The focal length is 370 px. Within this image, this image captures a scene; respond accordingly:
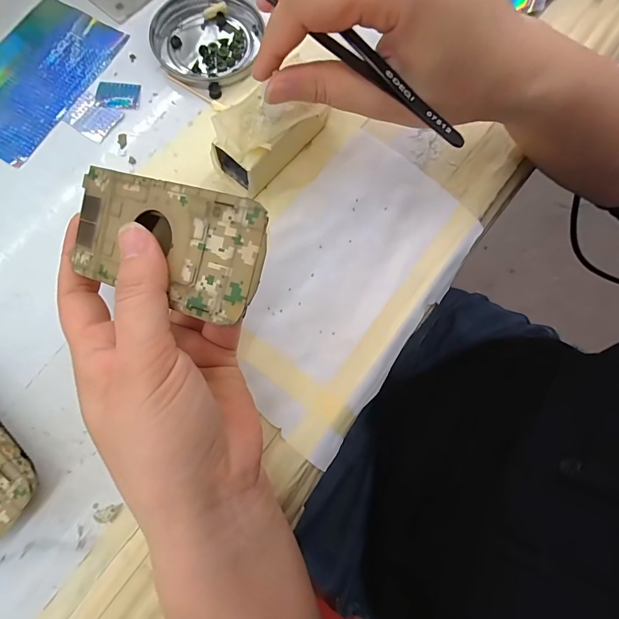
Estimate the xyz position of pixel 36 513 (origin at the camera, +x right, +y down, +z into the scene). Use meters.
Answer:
(-0.143, 0.106, 0.188)

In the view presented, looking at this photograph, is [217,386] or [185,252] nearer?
[185,252]

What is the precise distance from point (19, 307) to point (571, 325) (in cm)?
120.3

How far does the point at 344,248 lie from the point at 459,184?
0.302 feet

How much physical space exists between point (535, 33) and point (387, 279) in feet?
0.438

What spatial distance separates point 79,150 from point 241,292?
188mm

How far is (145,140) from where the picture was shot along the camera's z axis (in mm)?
243

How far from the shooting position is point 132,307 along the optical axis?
5.22 inches

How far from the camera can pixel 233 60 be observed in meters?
0.260

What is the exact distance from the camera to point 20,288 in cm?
21.4

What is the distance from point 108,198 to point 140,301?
0.198 feet

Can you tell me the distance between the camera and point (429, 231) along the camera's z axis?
24.3cm

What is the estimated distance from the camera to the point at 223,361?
0.179 m

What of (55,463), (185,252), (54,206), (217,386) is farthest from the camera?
(54,206)

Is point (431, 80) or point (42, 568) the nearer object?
point (431, 80)

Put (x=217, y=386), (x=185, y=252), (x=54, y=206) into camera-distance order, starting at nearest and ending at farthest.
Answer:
(x=185, y=252)
(x=217, y=386)
(x=54, y=206)

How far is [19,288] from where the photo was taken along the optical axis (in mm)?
214

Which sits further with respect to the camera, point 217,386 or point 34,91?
point 34,91

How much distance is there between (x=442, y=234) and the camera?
24.2 cm

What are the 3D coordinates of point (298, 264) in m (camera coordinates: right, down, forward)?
(-0.007, -0.028, 0.231)

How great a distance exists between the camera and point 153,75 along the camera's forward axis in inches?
9.94

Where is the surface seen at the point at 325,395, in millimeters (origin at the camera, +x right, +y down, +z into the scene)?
(8, 48, 211)

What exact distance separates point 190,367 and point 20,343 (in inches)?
5.46
